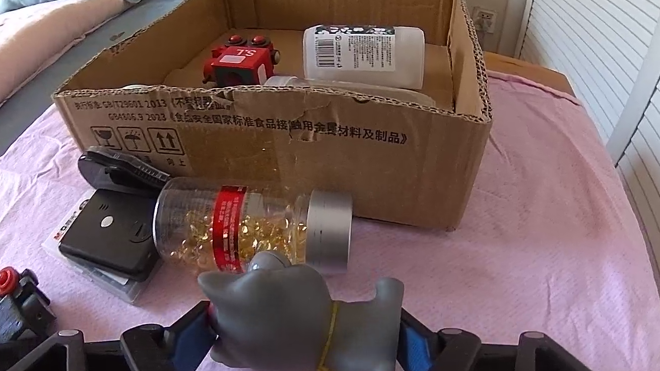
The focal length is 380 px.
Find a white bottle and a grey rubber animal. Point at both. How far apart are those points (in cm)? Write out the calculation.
White bottle: at (352, 54), depth ~ 23.2 cm
Grey rubber animal: at (277, 318), depth ~ 11.3 cm
Difference in the image plane ~ 14.9 cm
Depth difference = 23.2 - 11.3 = 11.9 cm
Distance = sqrt(difference in the image plane**2 + depth difference**2) = sqrt(14.9**2 + 11.9**2) = 19.1 cm
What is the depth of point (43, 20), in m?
0.585
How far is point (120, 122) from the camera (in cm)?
19.4
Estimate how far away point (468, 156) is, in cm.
15.1
